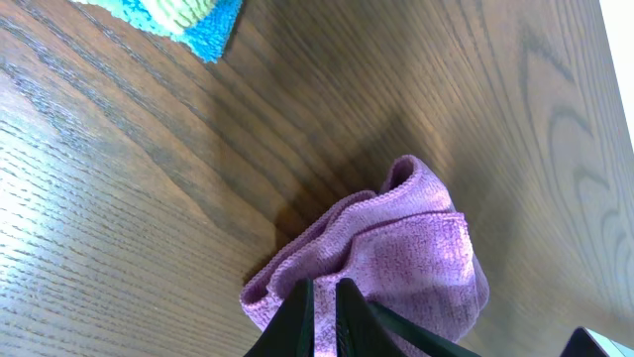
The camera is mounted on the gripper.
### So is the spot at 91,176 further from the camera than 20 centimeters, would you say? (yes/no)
No

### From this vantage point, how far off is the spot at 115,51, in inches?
5 inches

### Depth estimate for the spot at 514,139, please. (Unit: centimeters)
29 centimeters

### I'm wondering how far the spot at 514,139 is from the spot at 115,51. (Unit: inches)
12 inches

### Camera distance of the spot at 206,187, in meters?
0.17 meters

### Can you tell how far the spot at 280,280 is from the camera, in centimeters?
17 centimeters

